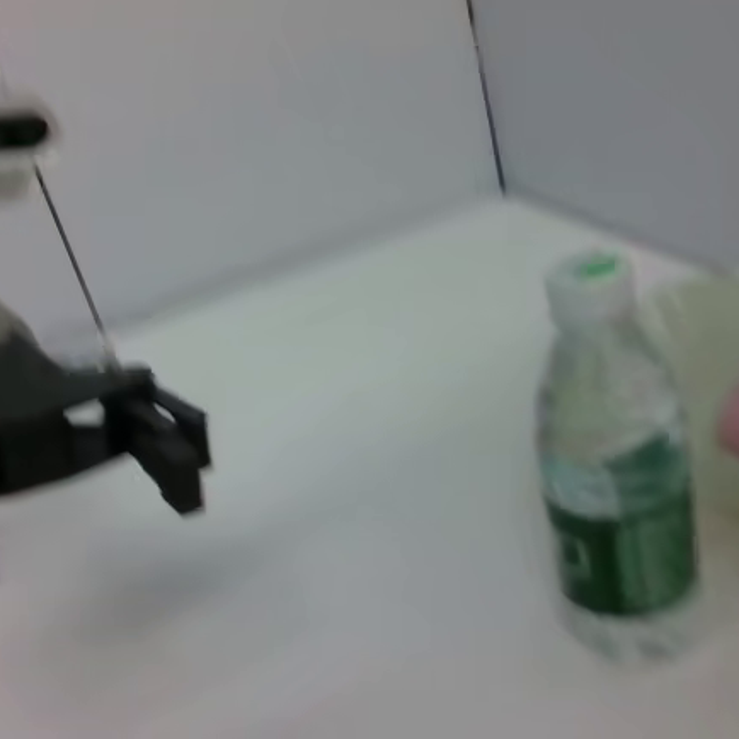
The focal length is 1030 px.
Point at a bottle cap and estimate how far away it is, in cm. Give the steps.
Pixel: (591, 286)
Opposite edges: (548, 297), (632, 277)
Apparent span = sqrt((632 - 548)^2 + (297 - 277)^2) = 86 px
True span: about 3.0 cm
Depth = focal length * true span / apparent span = 1030 * 3.0 / 86 = 35.9 cm
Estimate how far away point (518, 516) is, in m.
0.55
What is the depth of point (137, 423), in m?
0.40
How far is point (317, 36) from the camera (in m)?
0.88
